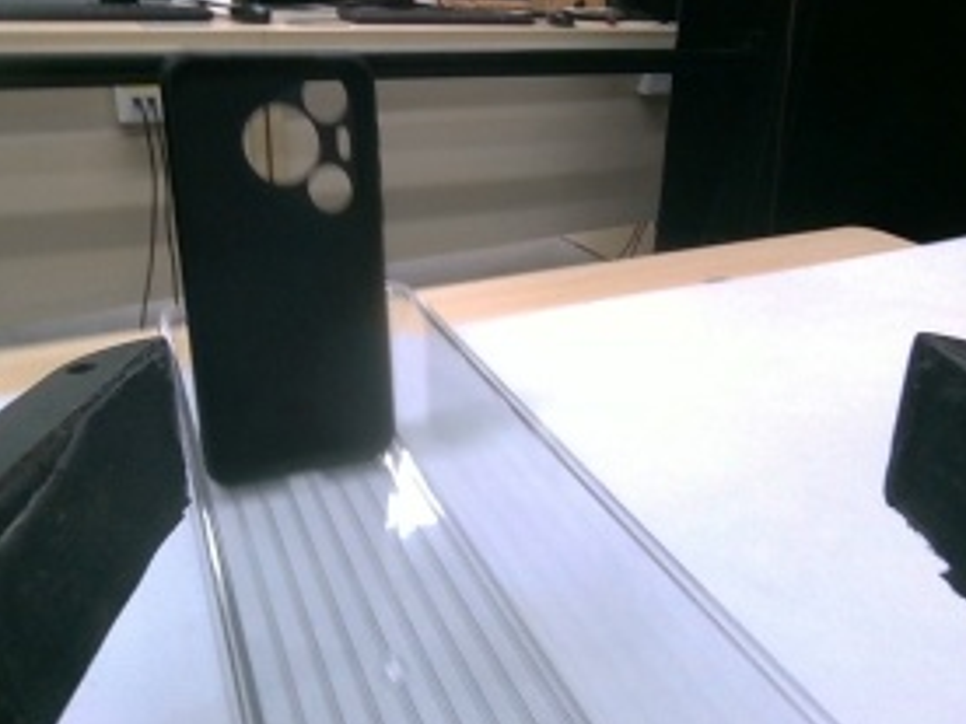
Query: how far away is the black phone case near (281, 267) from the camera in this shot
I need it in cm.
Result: Roughly 29.2 centimeters.
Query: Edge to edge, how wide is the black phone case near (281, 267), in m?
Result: Maybe 0.075 meters.
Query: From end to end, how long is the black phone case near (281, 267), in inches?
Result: My estimate is 6.3 inches.
